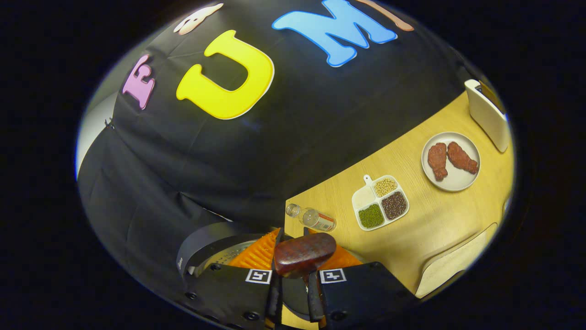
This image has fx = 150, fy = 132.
### Are the camera and point (342, 160) less than 90 cm apart? Reply YES or NO.
YES.

### How far does the camera sit from point (227, 200)?
Roughly 66.7 cm from the viewpoint.

### Report the depth value at point (323, 166).
Looks like 56.5 cm.

### Tell me the distance from the camera to point (413, 129).
Its depth is about 39.3 cm.

### Estimate the distance that separates point (413, 129) and point (303, 212).
Around 51.8 cm.

### Compute the depth of point (303, 212) in camera coordinates.
I'd say 39.8 cm.

### Depth to point (188, 133), please.
Depth: 44.2 cm.

